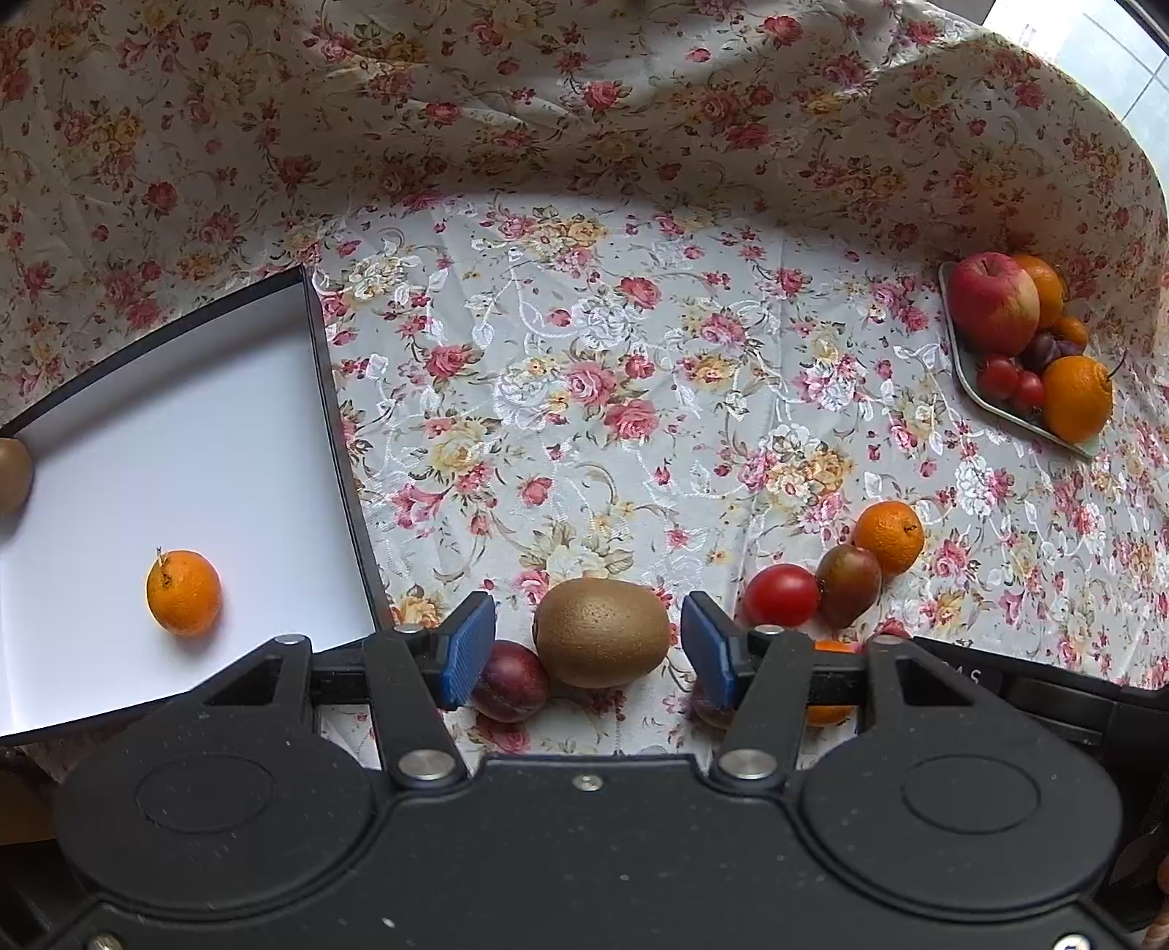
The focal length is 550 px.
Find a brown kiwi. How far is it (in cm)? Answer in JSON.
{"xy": [598, 631], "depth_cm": 20.7}
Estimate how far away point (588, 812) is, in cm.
5.3
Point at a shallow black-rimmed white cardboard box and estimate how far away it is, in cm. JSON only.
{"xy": [204, 440], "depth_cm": 26.0}
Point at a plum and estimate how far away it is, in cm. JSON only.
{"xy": [513, 684], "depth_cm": 20.9}
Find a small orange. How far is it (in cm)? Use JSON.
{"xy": [184, 598], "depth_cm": 19.9}
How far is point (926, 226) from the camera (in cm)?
34.1
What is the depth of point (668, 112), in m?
0.30
